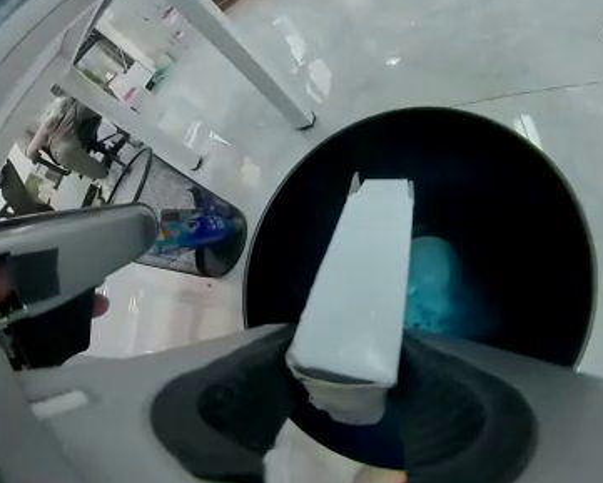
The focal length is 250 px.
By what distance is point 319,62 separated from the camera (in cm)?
67.4

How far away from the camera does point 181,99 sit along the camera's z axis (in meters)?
1.481

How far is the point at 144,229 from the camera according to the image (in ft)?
0.418

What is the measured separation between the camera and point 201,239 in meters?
0.521

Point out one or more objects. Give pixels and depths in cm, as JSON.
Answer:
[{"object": "carton", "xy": [359, 279], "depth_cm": 9.8}]

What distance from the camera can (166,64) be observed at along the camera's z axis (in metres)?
2.583

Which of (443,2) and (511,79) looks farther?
(443,2)

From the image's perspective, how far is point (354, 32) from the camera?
0.630 m

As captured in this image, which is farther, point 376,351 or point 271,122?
point 271,122

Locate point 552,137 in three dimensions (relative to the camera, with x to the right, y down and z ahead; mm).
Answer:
(392, -152, 256)

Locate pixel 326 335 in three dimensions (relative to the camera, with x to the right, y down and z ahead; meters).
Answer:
(0.008, 0.034, 0.090)

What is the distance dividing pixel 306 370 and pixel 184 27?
12.414 feet

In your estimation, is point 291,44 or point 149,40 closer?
point 291,44

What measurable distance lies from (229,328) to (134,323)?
21.84 inches

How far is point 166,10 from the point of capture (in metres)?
2.242

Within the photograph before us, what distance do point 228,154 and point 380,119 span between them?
725 mm

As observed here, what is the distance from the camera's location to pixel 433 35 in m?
0.445

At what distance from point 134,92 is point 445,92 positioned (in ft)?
10.372
